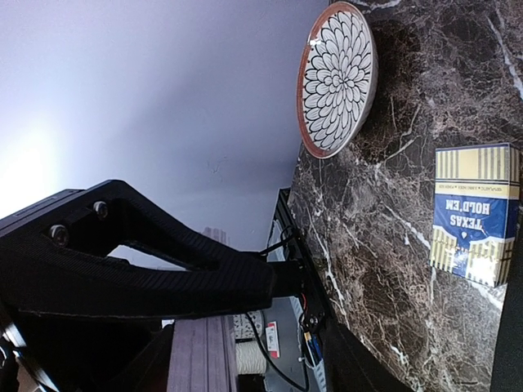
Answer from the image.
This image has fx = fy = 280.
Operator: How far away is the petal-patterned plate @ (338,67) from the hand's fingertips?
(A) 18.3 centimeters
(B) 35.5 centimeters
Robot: B
